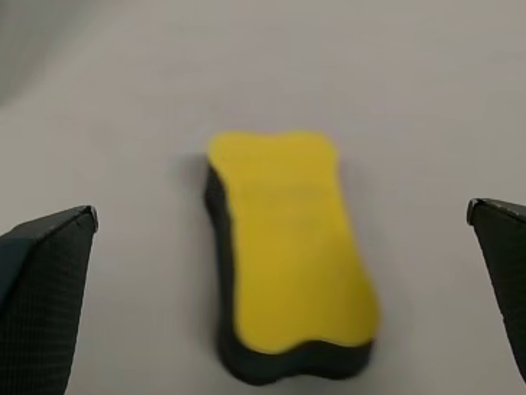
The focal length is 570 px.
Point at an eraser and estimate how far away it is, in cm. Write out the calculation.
Pixel: (286, 253)
Edges: (218, 261), (357, 250)
Size in pixels = sqrt((357 - 218)**2 + (261 - 250)**2) = 139 px
Actual size ~ 3.9 cm
Depth = focal length * actual size / size in pixels = 570 * 3.9 / 139 = 16.0 cm
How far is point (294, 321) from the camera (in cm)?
14.2
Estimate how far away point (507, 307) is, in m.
0.092
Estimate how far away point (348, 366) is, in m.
0.144
